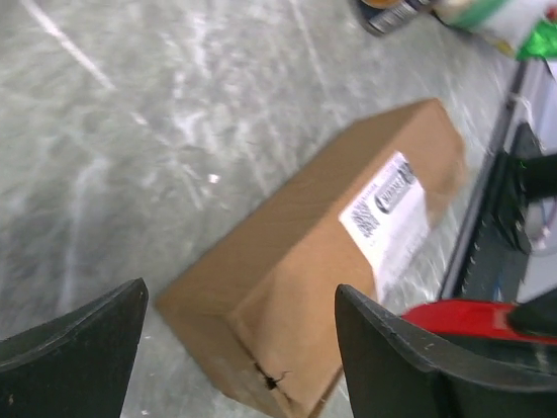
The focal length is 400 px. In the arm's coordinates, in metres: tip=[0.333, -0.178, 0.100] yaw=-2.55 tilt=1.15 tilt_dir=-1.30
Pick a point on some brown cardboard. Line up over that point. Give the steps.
Brown cardboard: pixel (250, 311)
Where the gripper would land: (162, 297)
Offset right in the picture ≈ 0.015 m
Offset up in the picture ≈ -0.006 m
Picture right, in the arm's axes = (cos(yaw), sin(yaw)) = (cos(-2.55), sin(-2.55)) = (-0.830, -0.558)
Picture up, in the arm's axes = (-sin(yaw), cos(yaw)) = (0.558, -0.830)
Move = offset right × picture right + offset up × picture up = 0.015 × (-0.830, -0.558) + (-0.006) × (0.558, -0.830) = (-0.016, -0.003) m
New position = tip + move = (0.333, -0.178) + (-0.016, -0.003) = (0.317, -0.181) m
Length of the move = √((-0.016)² + (-0.003)²) = 0.016 m
Lined up to begin with (within 0.02 m)? 0.016 < 0.02, so yes
